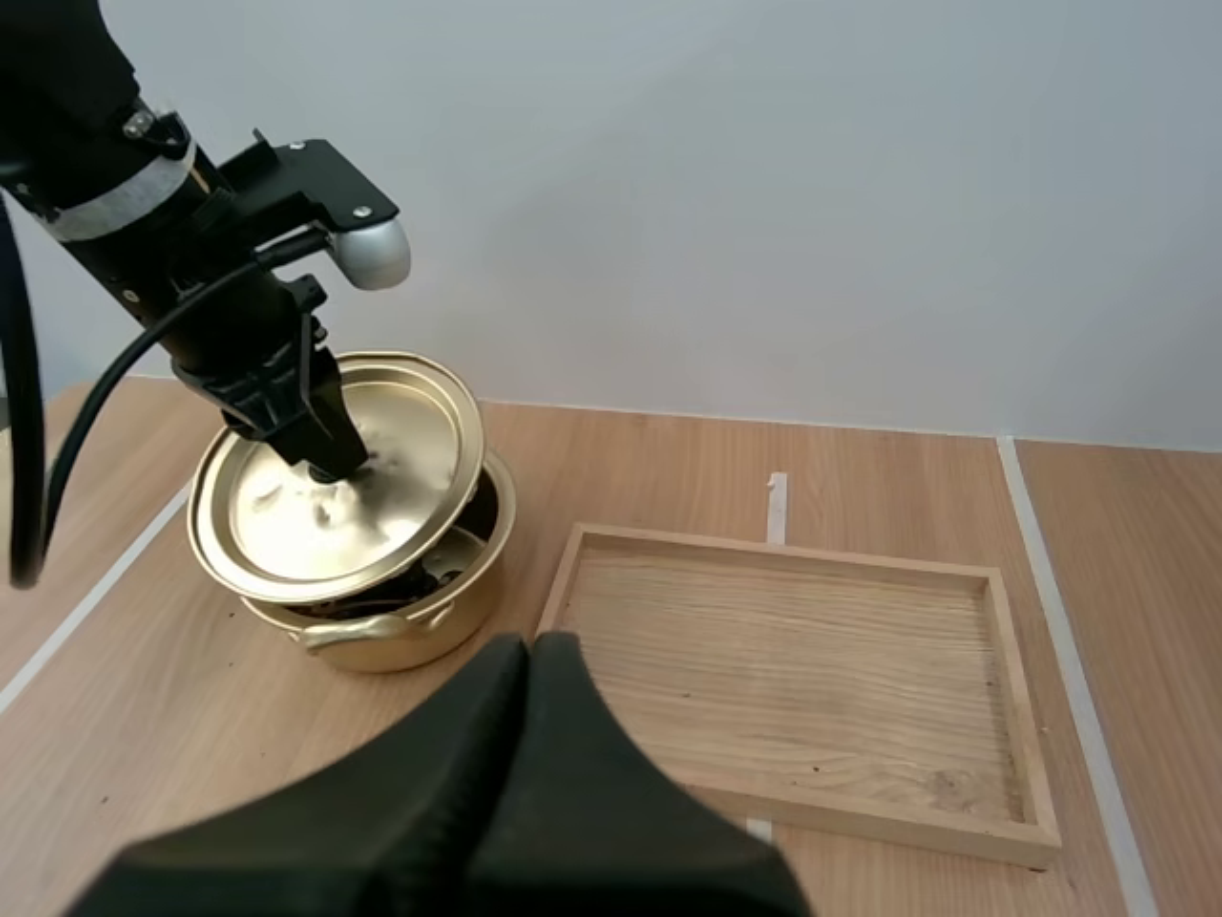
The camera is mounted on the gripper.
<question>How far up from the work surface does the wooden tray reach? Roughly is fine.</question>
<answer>1 inch</answer>
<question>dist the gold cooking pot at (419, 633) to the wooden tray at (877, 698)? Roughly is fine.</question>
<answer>10 inches</answer>
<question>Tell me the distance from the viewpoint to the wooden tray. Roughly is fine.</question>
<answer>16 inches</answer>
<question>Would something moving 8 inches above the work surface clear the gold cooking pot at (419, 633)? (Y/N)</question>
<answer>Y</answer>
